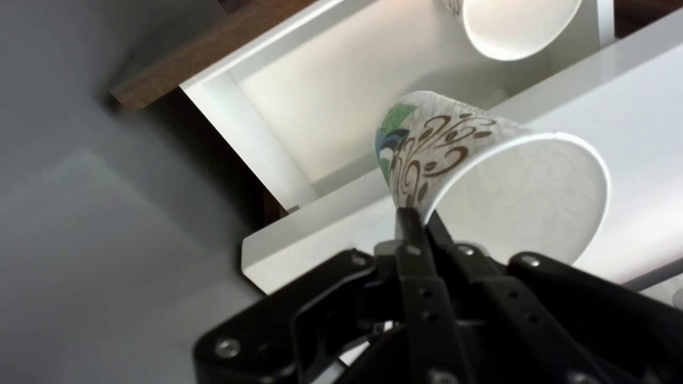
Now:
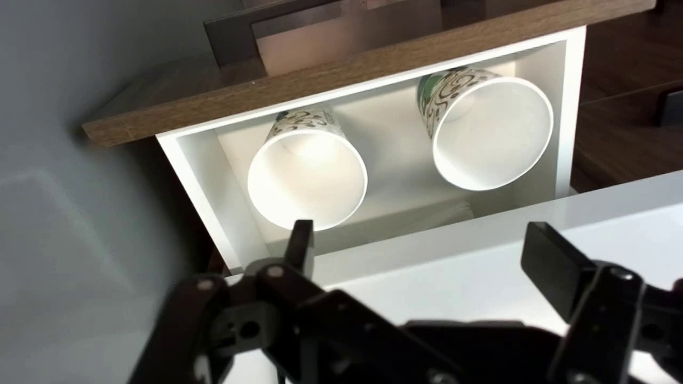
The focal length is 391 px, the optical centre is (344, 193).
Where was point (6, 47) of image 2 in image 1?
[15, 28]
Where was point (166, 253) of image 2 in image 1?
[222, 207]
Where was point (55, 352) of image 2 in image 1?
[157, 305]
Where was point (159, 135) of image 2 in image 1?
[185, 86]
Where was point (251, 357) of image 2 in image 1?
hidden
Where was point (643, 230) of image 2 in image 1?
out of view
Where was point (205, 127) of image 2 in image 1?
[226, 66]
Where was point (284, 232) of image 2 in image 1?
[326, 167]
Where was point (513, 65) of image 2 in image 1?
out of view
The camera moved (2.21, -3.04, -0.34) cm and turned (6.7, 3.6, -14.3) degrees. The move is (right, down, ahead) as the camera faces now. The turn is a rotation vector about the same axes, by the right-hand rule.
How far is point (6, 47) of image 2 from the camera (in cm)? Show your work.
Same point in image 1: (15, 28)
Lens distortion: small
Corrected for the turn = (15, 28) rotated by (-6.7, -3.6, 14.3) degrees = (37, -5)
Disparity in y = -5 - 47 = -52 px
Pixels from centre = -5 - 193 = -198 px
Depth = (focal length * move down - pixels from centre * move ahead) / disparity = (391 * (-3.04) - (-198) * (-0.34)) / (-52) = (-1188.64 - 67.32) / (-52) = -1255.96 / (-52) = 24.2 cm
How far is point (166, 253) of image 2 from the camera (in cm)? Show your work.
Same point in image 1: (222, 207)
Lens distortion: small
Corrected for the turn = (222, 207) rotated by (-6.7, -3.6, 14.3) degrees = (188, 219)
Disparity in y = 219 - 253 = -34 px
Pixels from centre = 219 - 193 = 26 px
Depth = (focal length * move down - pixels from centre * move ahead) / disparity = (391 * (-3.04) - 26 * (-0.34)) / (-34) = (-1188.64 - (-8.84)) / (-34) = -1179.8 / (-34) = 34.7 cm
